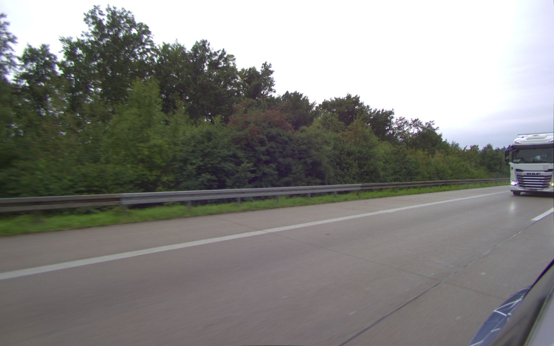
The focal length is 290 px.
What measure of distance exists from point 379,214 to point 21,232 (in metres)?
9.83

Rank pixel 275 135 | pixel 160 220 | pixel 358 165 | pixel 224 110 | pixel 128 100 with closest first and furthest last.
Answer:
pixel 160 220 → pixel 128 100 → pixel 275 135 → pixel 358 165 → pixel 224 110

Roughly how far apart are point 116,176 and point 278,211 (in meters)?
6.44

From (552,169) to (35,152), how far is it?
25949 mm

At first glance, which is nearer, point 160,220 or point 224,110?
point 160,220

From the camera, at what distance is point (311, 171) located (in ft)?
61.5

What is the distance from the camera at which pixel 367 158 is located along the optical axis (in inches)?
875

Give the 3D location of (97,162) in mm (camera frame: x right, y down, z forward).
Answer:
(-7413, -289, 12109)

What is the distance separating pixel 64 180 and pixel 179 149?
478 cm

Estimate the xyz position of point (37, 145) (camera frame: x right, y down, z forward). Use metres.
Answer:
(-8.66, -0.85, 10.51)

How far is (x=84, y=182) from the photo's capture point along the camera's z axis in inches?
415

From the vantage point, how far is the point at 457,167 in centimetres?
3336

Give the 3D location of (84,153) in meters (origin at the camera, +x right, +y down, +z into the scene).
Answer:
(-7.99, -0.65, 12.15)

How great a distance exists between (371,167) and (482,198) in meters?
7.39

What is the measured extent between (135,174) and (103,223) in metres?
4.95

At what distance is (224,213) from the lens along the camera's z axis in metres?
9.68

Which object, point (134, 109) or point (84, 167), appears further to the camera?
point (134, 109)

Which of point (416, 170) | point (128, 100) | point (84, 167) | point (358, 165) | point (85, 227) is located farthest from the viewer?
point (416, 170)

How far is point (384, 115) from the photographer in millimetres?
71710

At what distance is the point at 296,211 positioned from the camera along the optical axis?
10054 millimetres

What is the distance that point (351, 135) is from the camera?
21.6 meters

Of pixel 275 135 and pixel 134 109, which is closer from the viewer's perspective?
pixel 134 109

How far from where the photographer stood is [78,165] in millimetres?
10540
